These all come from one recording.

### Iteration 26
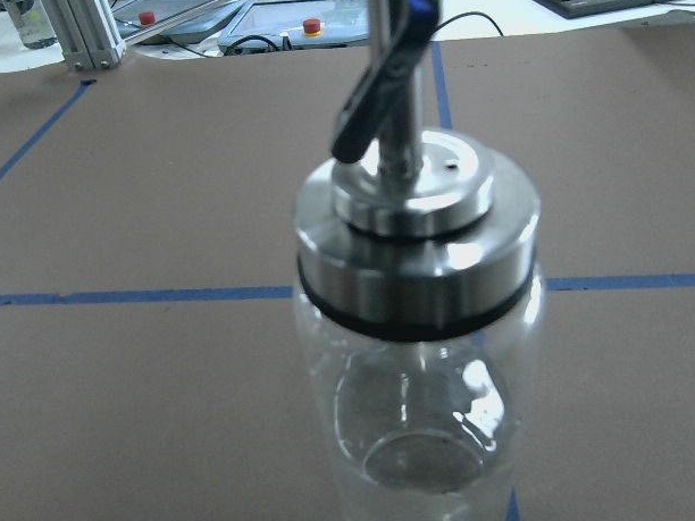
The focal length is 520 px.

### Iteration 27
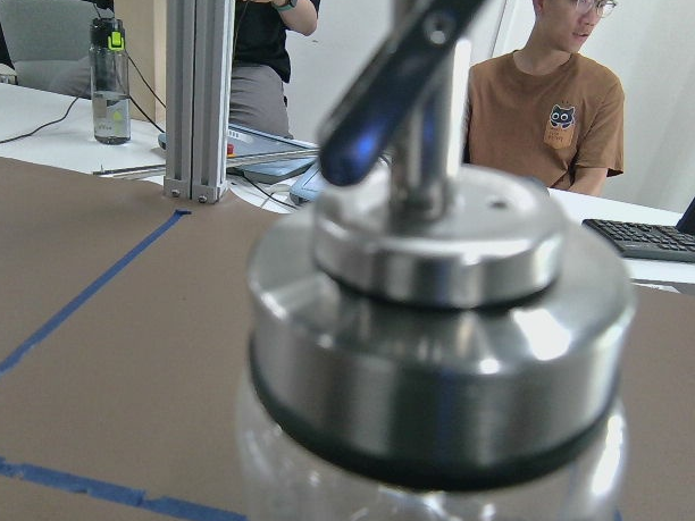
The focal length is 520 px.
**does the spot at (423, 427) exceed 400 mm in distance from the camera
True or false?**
False.

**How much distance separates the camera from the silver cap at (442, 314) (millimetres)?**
Approximately 202 mm.

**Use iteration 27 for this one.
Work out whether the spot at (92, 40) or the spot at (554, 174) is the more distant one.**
The spot at (554, 174).

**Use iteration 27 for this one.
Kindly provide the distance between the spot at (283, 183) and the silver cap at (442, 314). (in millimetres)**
Approximately 794 mm.

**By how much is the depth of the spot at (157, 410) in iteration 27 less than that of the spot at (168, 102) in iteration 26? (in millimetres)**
217 mm.

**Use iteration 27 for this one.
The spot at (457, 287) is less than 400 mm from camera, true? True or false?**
True.

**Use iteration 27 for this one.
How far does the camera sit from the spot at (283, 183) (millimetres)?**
Approximately 964 mm.

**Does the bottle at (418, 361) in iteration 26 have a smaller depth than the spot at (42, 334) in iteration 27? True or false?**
True.

